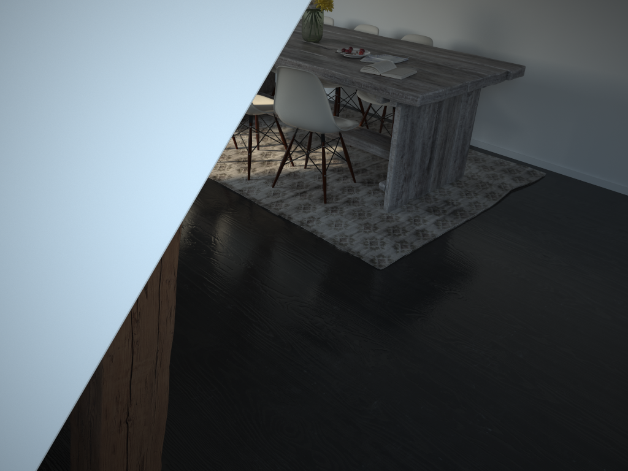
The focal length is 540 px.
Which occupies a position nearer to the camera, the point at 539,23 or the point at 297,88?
the point at 297,88

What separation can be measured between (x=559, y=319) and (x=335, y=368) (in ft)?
3.51

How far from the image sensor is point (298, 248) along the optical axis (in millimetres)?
2846

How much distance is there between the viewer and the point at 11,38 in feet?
0.68

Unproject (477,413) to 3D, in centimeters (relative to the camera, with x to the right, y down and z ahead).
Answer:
(58, 63, 192)

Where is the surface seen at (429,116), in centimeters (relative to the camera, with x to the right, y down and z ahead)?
(67, -69, 315)

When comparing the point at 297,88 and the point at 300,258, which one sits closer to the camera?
the point at 300,258

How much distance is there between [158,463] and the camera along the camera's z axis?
122cm

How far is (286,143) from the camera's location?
12.1ft

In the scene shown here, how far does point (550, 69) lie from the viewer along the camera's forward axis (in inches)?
147

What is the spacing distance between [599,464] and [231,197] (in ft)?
7.67

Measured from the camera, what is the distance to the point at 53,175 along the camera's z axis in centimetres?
24

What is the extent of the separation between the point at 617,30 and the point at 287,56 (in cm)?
206

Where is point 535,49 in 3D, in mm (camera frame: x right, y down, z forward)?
(1538, -1287, 3773)

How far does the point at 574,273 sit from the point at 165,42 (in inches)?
113

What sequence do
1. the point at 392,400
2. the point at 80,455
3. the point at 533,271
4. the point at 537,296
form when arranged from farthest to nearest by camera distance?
the point at 533,271
the point at 537,296
the point at 392,400
the point at 80,455

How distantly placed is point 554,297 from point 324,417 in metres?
1.34

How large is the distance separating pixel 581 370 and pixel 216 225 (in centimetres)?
191

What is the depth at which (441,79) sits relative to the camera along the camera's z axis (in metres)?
2.93

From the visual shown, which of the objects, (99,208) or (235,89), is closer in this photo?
(99,208)

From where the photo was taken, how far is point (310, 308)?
240 centimetres

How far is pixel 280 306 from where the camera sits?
7.90ft

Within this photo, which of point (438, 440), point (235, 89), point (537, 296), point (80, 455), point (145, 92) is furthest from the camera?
point (537, 296)
